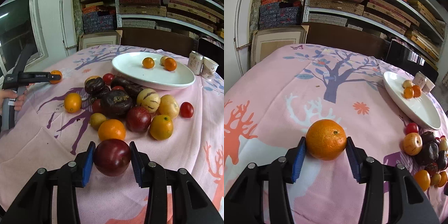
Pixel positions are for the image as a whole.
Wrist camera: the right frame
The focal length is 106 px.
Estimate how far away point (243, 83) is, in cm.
18.1
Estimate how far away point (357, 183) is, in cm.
10.5
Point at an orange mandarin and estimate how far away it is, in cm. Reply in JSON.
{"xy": [326, 139], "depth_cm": 9.9}
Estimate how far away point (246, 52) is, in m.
0.82
